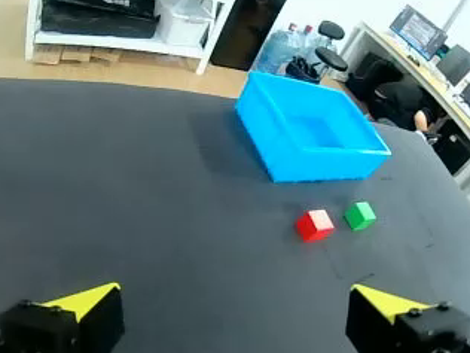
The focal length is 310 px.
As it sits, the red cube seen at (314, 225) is 3 cm tall.
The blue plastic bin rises 7 cm from the table.
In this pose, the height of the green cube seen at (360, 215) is 3 cm.
